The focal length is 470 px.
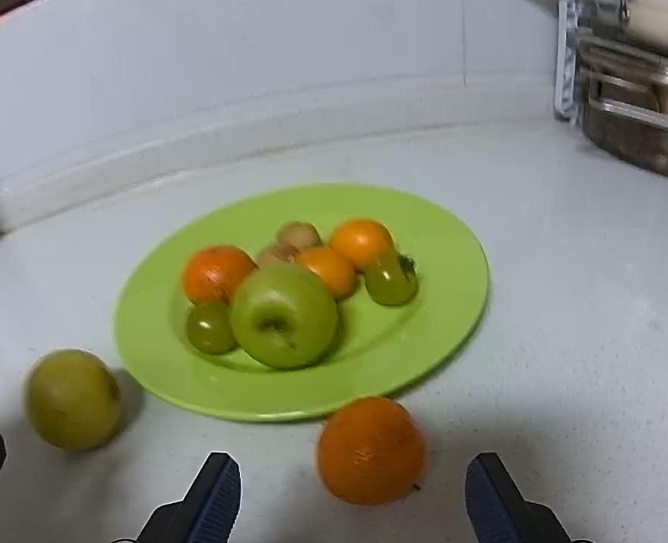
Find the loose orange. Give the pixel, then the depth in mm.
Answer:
(370, 451), 147 mm

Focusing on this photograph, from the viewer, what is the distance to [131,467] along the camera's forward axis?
18.8 centimetres

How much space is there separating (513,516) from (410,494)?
0.316 ft

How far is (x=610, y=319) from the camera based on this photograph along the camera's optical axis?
0.231 metres

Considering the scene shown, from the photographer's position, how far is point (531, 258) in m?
0.286

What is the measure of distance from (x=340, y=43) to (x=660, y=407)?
0.450 m

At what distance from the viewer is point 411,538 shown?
14.9 centimetres

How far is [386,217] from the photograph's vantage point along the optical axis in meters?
0.320

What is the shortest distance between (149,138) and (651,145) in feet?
1.731

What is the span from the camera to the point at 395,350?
0.693ft

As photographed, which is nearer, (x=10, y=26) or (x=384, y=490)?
(x=384, y=490)

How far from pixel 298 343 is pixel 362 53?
38.9cm

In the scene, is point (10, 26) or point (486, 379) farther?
point (10, 26)

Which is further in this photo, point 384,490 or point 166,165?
point 166,165

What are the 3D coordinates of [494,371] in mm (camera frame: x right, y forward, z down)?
(78, 212, 47)

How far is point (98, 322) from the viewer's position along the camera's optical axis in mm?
285

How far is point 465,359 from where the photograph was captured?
22.1 cm

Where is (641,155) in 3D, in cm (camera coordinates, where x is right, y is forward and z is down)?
(31.2, 39.4, -13.1)
